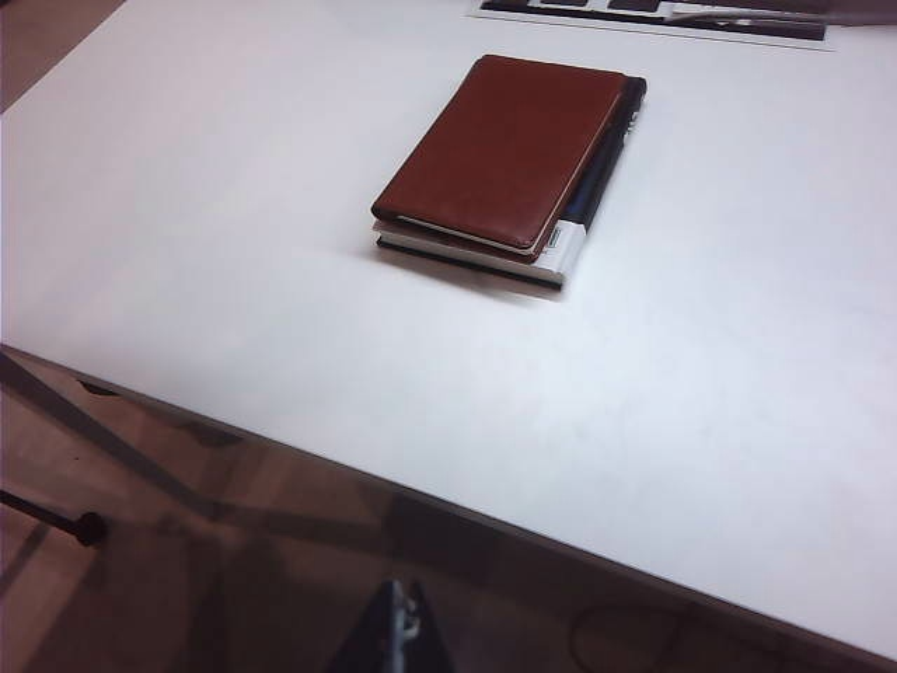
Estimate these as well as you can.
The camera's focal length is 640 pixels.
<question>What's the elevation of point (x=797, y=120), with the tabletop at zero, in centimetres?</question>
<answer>0 centimetres.</answer>
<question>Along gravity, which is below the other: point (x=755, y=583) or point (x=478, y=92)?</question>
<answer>Point (x=755, y=583).</answer>
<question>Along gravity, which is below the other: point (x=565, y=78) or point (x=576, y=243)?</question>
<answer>Point (x=576, y=243).</answer>
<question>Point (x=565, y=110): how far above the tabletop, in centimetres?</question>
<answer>5 centimetres.</answer>
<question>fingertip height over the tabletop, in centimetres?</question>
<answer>33 centimetres.</answer>
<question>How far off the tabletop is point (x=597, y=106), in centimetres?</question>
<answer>5 centimetres.</answer>
